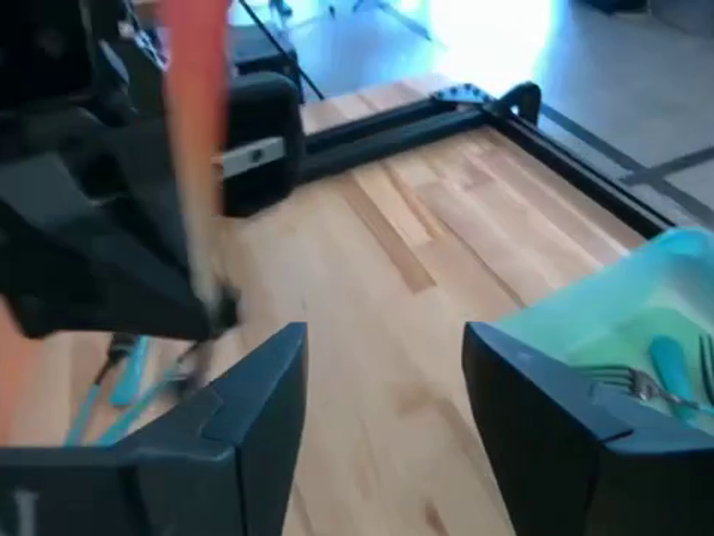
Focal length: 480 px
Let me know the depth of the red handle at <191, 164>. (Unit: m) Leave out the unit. 0.084
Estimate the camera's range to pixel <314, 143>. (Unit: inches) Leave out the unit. 22.1
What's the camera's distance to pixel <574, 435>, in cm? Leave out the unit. 6.7
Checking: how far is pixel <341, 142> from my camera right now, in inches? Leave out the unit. 22.7
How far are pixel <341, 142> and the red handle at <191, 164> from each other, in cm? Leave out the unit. 50.9
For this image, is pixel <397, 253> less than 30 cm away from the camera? nope
